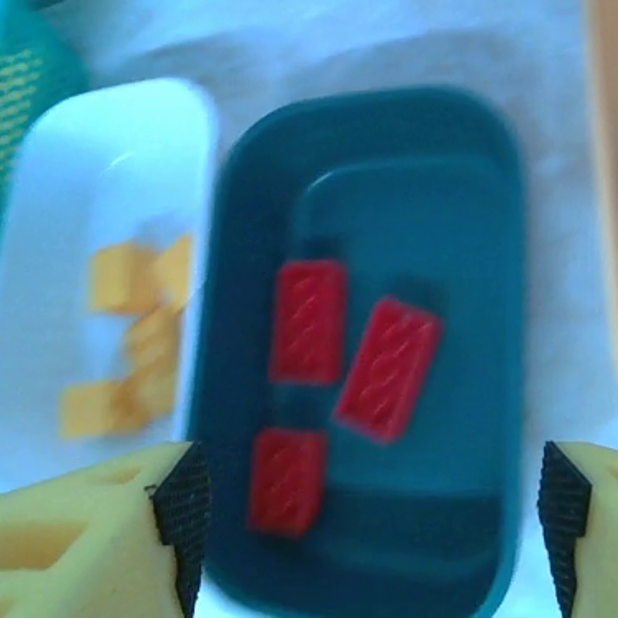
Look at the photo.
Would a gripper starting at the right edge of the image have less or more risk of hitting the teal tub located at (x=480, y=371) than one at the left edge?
More

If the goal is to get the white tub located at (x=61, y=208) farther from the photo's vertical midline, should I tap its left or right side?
Right

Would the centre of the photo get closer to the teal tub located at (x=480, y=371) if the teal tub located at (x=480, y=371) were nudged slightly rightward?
No

